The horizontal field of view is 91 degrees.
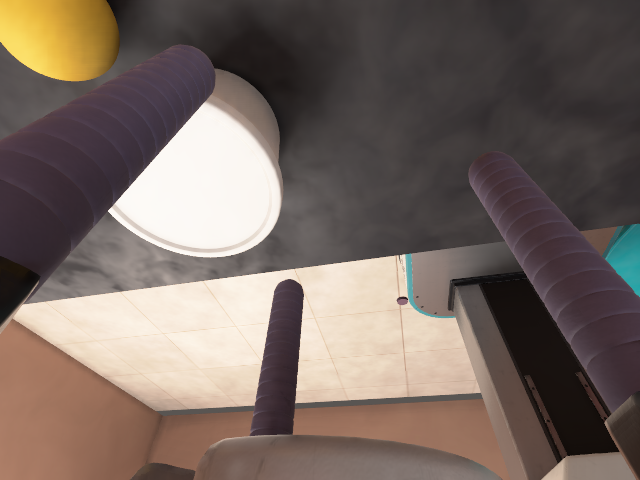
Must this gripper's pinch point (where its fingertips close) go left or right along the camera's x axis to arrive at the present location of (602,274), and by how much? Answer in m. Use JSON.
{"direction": "right", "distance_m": 0.062}

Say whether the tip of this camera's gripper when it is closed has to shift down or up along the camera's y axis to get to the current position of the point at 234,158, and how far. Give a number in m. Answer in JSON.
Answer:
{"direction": "up", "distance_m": 0.019}

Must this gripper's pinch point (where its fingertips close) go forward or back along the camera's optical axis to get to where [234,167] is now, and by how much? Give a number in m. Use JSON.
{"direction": "forward", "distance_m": 0.021}

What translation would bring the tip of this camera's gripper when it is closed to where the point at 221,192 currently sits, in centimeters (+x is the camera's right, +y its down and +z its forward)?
(-5.6, -0.4, 3.1)

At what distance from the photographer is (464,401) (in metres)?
2.058

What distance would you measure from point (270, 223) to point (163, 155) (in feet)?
0.212

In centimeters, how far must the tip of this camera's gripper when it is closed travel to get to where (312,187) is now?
11.6

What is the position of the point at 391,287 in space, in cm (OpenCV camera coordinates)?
(29.9, 19.8, 130.4)

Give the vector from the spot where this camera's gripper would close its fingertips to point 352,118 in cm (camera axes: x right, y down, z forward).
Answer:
(2.0, -6.1, 7.5)

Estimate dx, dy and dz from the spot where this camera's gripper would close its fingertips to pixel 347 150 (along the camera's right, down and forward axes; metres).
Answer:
(0.018, -0.044, 0.091)

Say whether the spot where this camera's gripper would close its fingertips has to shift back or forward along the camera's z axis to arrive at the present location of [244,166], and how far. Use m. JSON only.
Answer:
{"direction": "forward", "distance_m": 0.020}

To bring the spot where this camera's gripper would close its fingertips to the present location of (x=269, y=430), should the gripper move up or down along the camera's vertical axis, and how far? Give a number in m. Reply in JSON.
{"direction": "down", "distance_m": 0.094}

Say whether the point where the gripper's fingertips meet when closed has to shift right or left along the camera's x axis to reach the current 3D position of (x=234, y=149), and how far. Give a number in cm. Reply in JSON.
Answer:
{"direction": "left", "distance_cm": 4.5}

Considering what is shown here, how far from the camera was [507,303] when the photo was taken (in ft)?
2.590

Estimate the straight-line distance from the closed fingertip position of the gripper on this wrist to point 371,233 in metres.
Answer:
0.153

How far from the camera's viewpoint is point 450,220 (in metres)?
0.272

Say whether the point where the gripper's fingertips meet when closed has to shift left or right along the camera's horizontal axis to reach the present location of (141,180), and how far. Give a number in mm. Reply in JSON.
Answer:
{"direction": "left", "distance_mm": 98}

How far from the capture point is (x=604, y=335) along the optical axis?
6.4 centimetres

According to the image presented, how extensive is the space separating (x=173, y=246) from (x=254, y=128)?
0.316 ft

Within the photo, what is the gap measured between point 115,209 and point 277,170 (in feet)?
0.324
